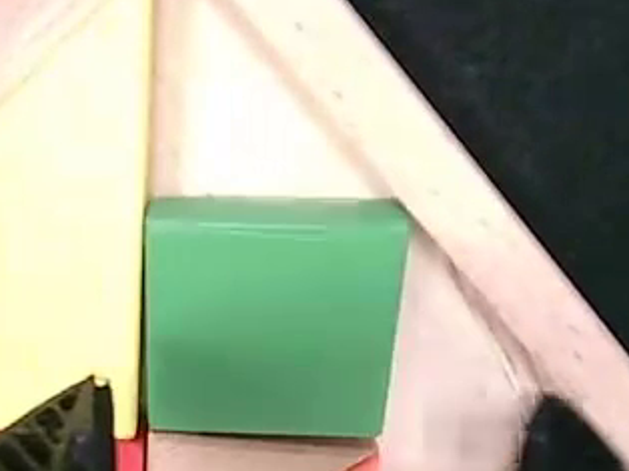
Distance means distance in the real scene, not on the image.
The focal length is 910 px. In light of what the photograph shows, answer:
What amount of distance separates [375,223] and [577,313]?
0.034m

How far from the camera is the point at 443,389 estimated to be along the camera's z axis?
0.151 metres

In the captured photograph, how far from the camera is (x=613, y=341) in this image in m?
0.147

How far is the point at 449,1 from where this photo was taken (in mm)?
128

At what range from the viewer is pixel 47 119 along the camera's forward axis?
0.123 meters

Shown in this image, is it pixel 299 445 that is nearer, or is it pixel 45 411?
pixel 45 411

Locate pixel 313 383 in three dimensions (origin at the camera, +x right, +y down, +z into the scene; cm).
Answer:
(0.0, 2.3, 13.8)

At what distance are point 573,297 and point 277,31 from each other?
5.8cm

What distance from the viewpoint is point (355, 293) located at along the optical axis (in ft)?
0.434

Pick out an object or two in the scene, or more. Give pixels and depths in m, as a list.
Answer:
- tray (357, 45): 0.122 m
- green square (269, 313): 0.133 m

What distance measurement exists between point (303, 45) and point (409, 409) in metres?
0.064

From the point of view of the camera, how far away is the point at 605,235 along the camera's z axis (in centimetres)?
14.5

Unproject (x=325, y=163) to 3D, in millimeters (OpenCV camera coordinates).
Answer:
(1, -10, 133)

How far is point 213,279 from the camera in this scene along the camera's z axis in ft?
0.427

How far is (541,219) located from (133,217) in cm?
6.1

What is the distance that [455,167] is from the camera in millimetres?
130
